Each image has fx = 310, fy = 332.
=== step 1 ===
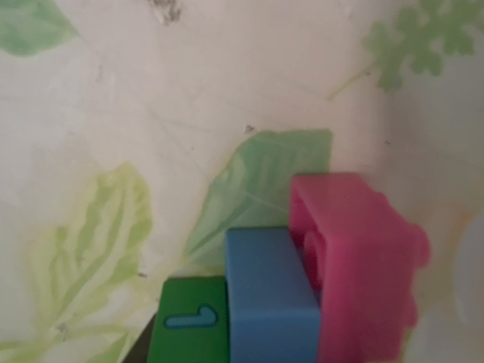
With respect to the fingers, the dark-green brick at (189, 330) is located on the left.
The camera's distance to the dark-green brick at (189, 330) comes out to 7.9 cm.
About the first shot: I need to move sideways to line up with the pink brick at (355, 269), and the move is 2.4 cm right.
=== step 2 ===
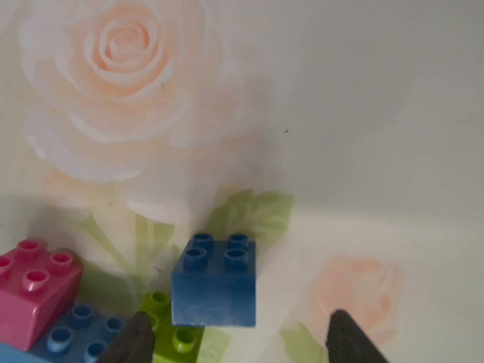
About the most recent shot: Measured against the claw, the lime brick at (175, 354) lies left.
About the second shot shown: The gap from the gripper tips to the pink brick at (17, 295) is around 10.3 cm.
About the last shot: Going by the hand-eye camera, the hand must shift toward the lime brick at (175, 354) down.
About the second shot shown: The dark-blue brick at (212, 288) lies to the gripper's left.
